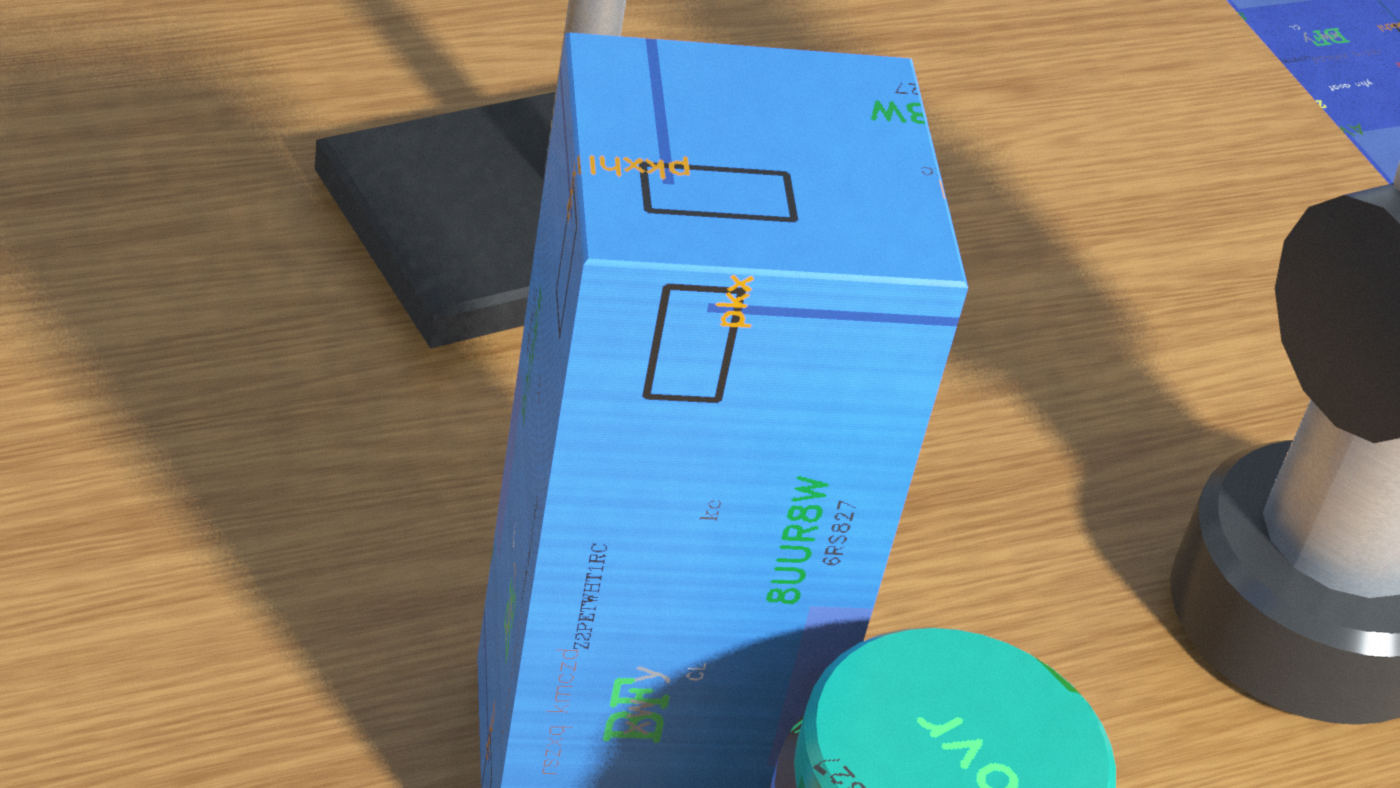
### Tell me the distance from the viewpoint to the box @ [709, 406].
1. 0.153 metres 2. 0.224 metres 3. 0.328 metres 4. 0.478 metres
4

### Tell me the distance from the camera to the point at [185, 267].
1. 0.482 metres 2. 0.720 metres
2

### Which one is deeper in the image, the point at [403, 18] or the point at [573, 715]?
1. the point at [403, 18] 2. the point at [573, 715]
1

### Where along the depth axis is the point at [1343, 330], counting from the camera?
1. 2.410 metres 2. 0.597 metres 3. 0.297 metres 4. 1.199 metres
2

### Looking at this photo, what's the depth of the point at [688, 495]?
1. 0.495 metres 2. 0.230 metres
1

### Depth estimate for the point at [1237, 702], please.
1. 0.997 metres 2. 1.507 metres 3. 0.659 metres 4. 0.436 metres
3

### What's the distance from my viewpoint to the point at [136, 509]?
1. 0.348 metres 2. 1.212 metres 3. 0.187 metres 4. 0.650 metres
4

